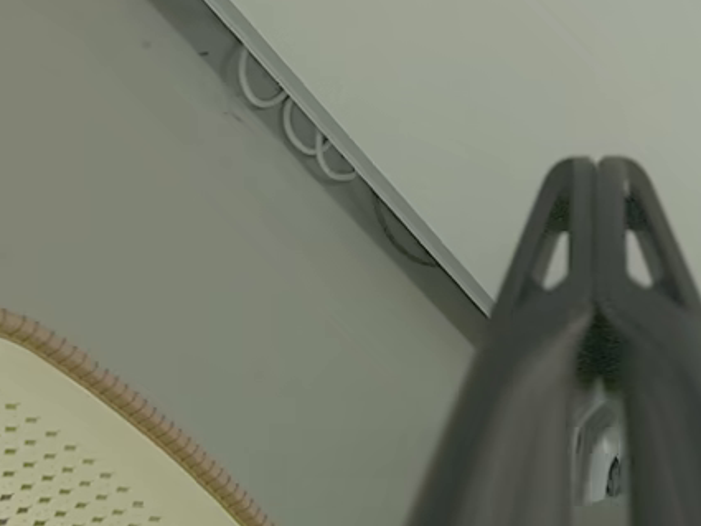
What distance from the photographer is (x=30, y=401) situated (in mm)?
479

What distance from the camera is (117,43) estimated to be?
0.750 metres

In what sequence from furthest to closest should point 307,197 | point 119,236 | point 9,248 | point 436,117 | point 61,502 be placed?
point 307,197
point 436,117
point 119,236
point 9,248
point 61,502

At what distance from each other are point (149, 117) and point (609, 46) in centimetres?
39.2

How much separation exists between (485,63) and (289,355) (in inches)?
12.26

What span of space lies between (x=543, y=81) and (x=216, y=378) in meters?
0.360

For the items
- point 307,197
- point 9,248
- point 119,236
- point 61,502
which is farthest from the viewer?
point 307,197

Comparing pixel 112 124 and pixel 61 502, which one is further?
pixel 112 124

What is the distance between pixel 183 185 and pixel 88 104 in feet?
0.320

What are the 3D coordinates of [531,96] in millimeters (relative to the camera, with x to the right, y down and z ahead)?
(156, -147, 713)

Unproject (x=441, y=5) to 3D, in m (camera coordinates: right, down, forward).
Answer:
(0.070, -0.217, 0.678)

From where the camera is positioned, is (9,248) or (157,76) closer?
(9,248)

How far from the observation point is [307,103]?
2.598 feet

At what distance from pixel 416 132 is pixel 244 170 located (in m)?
0.161

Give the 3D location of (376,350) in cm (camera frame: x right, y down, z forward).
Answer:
(2.9, 8.7, 87.0)

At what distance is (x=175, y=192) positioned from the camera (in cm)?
74.7

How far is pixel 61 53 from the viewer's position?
2.310ft

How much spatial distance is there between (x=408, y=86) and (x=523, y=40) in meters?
0.122

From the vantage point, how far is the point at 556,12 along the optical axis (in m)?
0.646

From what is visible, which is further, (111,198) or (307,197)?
(307,197)

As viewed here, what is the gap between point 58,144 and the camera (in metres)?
0.679

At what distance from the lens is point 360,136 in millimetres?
804

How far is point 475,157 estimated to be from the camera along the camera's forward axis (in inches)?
30.67
